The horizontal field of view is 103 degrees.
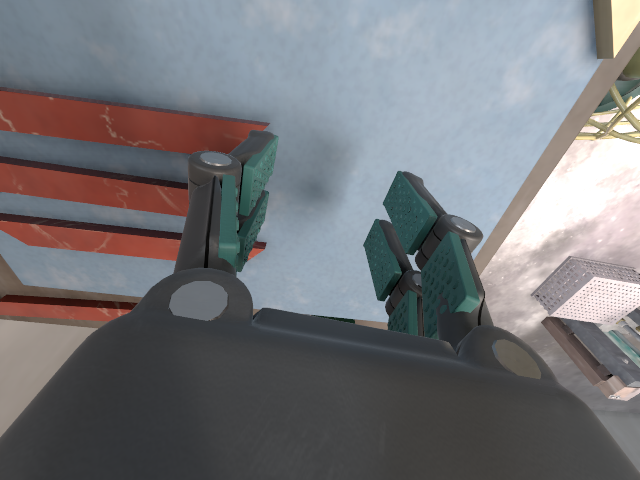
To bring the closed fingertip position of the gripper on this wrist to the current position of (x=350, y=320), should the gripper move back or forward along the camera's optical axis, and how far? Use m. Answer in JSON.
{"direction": "forward", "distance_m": 0.155}

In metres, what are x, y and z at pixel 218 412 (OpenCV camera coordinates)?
(-0.011, 0.018, 0.027)

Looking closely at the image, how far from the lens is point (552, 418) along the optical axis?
0.037 meters

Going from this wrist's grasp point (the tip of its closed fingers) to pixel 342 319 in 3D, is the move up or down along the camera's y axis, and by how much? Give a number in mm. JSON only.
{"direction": "down", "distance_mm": 103}

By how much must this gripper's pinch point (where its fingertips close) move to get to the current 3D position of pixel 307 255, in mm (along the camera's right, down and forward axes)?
(-14, 28, 95)

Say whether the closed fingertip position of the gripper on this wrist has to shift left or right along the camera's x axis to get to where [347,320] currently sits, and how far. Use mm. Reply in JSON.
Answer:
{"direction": "right", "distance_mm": 27}

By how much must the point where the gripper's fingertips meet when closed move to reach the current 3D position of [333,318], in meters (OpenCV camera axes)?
(0.012, 0.102, 0.152)

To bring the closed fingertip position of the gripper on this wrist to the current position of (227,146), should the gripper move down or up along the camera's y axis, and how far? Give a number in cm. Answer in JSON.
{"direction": "up", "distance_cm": 4.4}

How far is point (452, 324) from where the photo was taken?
6.1cm

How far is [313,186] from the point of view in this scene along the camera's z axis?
185mm

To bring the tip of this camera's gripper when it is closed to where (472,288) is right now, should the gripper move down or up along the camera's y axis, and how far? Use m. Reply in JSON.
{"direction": "down", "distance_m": 0.027}

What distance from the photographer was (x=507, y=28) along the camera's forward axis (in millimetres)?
133

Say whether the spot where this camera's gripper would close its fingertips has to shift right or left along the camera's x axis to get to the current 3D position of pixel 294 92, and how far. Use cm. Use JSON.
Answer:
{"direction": "left", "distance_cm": 1.8}

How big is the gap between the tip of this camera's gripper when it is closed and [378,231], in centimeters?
3.3

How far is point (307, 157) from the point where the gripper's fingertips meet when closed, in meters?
0.062

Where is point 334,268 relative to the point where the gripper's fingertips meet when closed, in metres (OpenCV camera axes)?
(0.010, 0.041, 0.103)

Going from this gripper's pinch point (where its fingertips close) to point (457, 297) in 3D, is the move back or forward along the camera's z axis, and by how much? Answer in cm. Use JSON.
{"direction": "back", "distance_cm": 6.5}

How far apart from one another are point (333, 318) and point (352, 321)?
2.2 centimetres
